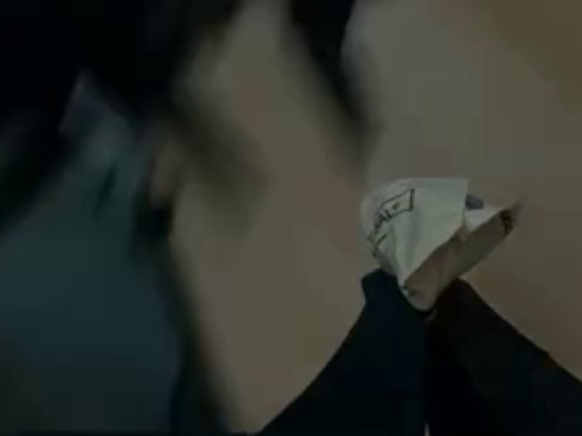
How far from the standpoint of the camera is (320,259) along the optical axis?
451 millimetres

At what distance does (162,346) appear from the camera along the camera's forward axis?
0.519m

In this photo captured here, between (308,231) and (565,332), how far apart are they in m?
0.199

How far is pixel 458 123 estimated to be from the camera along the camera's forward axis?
0.419 meters

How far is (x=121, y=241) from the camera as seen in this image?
60.8cm

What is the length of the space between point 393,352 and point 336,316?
1.157 ft

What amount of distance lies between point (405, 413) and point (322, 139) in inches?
17.41

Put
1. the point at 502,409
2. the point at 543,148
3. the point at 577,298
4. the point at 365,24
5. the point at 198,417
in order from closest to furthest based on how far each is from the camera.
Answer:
the point at 502,409
the point at 577,298
the point at 543,148
the point at 198,417
the point at 365,24

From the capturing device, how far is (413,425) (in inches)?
2.36

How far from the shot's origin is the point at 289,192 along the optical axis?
496mm

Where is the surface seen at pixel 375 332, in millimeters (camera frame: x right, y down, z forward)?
(11, 14, 82)

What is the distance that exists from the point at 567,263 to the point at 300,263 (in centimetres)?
18.8

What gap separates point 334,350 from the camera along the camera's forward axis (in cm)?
41.4

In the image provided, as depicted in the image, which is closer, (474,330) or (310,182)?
(474,330)

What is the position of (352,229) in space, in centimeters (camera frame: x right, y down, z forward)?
(4.3, 0.8, 44.3)

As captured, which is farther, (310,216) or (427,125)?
(310,216)

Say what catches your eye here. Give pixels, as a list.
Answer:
- pale wrapped candy (417,225)

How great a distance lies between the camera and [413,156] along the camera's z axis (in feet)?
1.418
